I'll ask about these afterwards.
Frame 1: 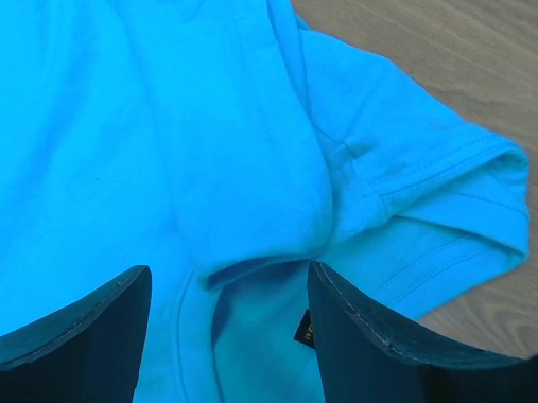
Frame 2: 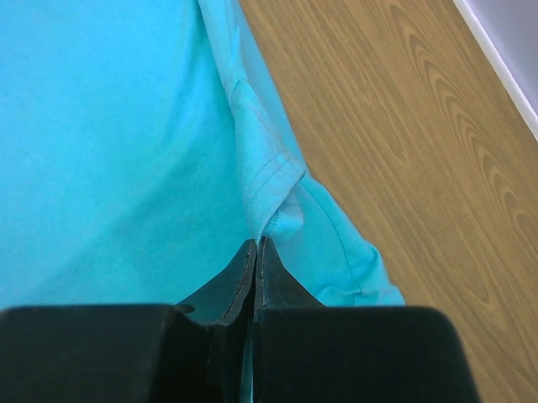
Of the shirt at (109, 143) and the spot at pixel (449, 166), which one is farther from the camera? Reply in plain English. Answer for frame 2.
The spot at pixel (449, 166).

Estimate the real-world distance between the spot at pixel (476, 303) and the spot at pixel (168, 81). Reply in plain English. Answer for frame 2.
~33.6 centimetres

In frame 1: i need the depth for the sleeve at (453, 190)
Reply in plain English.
It's 19.9 centimetres away.

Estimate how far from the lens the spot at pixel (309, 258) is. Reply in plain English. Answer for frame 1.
Roughly 20.5 centimetres.

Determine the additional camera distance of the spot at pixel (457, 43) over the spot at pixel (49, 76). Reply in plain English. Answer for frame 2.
5.9 centimetres farther.

